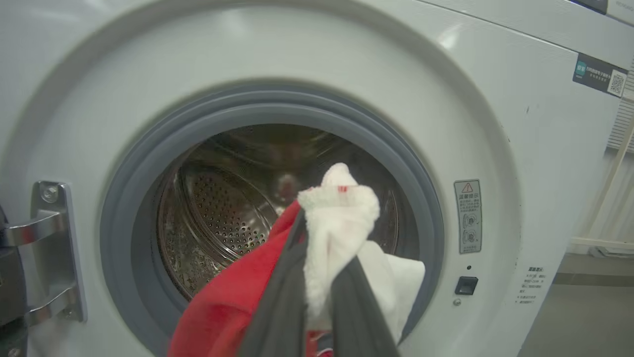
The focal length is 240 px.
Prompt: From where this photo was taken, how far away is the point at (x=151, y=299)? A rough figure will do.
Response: 25 centimeters

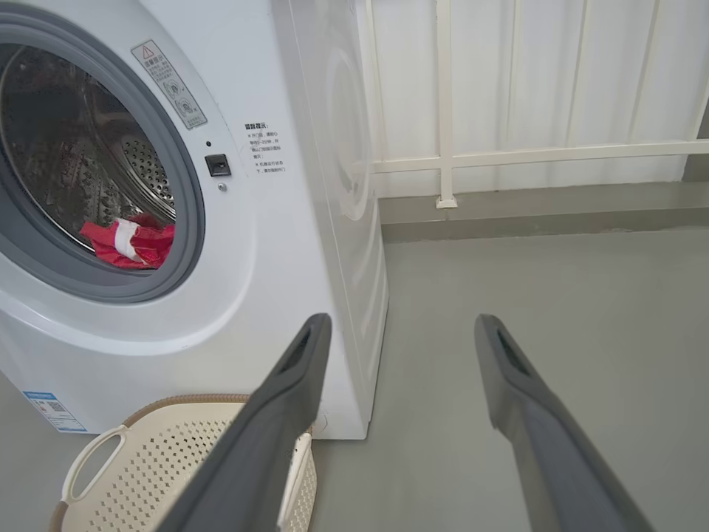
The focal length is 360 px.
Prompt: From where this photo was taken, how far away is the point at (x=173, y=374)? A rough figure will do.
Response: 57 centimeters

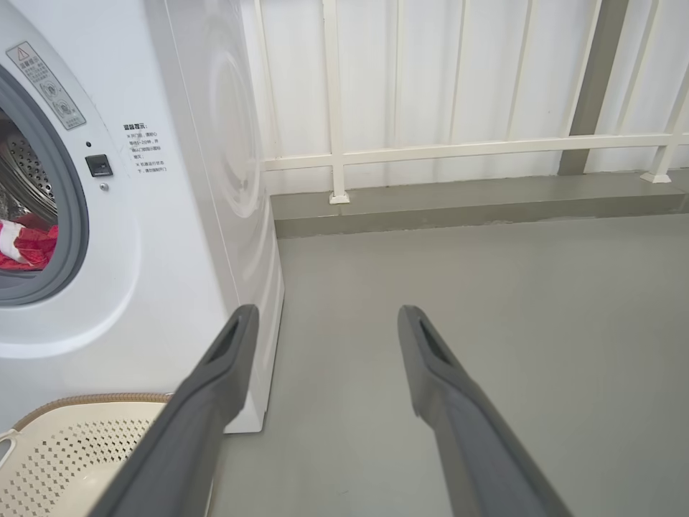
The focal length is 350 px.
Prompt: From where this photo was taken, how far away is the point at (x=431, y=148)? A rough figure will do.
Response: 137 centimeters

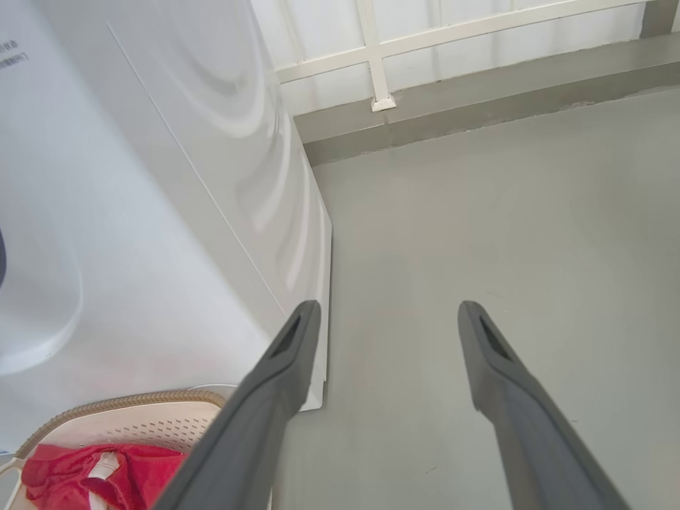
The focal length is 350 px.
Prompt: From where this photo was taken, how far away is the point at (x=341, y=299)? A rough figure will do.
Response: 67 centimeters

